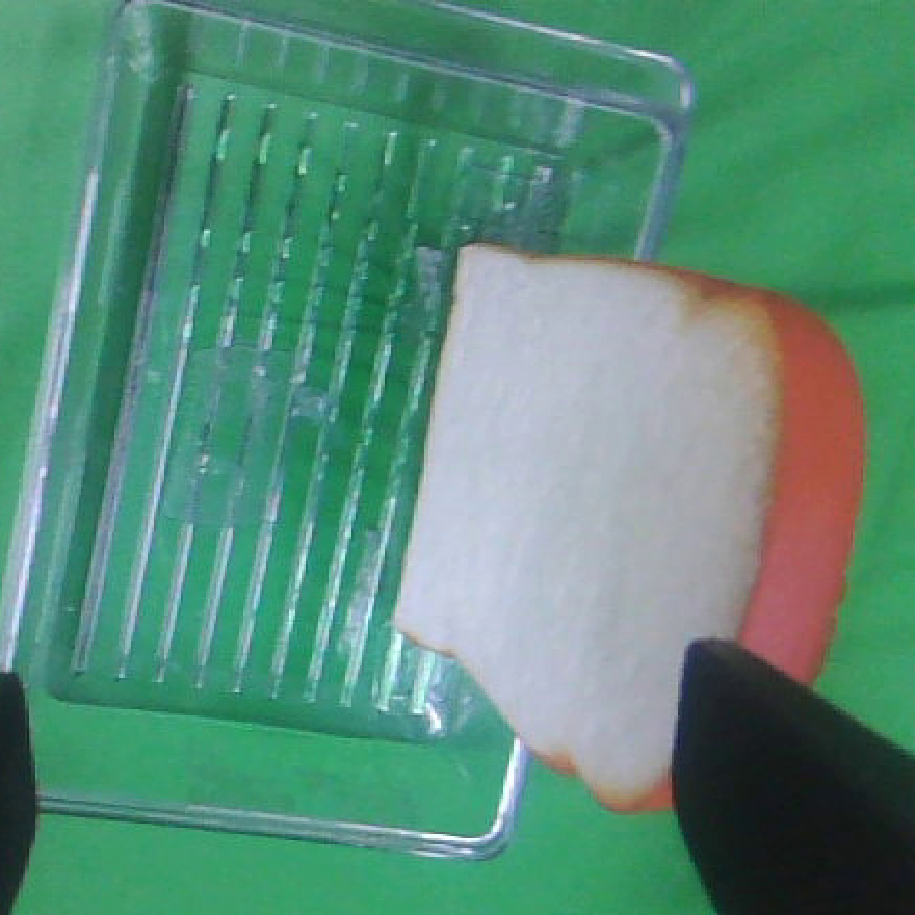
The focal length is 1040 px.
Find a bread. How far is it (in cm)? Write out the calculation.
Location: (641, 483)
Edge pixels: (586, 781), (677, 271)
Span in the image = √((677 − 586)² + (781 − 271)²) = 518 px
Actual span ≈ 9.9 cm
Distance = focal length × actual span / span in the image = 1040 × 9.9 / 518 = 19.9 cm
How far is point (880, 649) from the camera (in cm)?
33.3
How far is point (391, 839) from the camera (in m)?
0.273
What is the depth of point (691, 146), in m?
0.294
